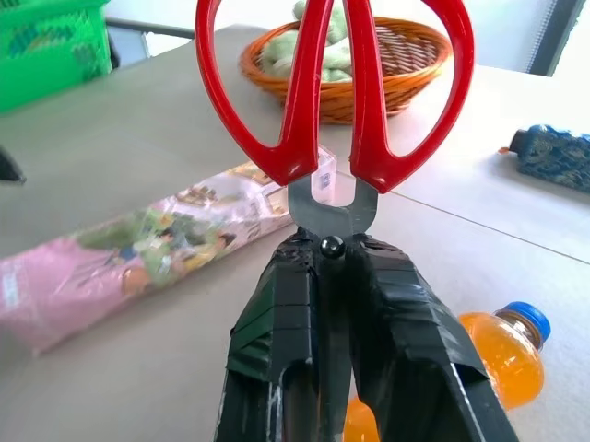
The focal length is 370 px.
**Question:** Relative to pixel <264, 165>, how far back does pixel <400, 116> sit?
A. 352 millimeters B. 242 millimeters C. 114 millimeters D. 166 millimeters
**Answer:** A.

**Question:** Along the viewing direction, how far away is pixel <299, 134>?
A. 63 millimeters B. 98 millimeters
**Answer:** B.

**Question:** What's the depth to pixel <499, 287>?
A. 412 millimeters B. 271 millimeters C. 628 millimeters D. 956 millimeters
**Answer:** B.

**Question:** What distance is pixel <184, 278> from the camera at?
A. 293 millimeters B. 163 millimeters C. 50 millimeters D. 91 millimeters
**Answer:** A.

**Question:** Compared with pixel <566, 253>, is pixel <290, 210> closer to the camera?
A. Yes B. No
**Answer:** A.

